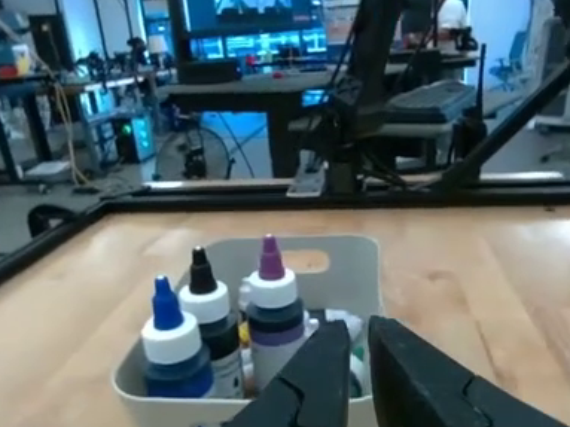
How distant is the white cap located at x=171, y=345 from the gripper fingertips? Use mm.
Close to 141 mm.

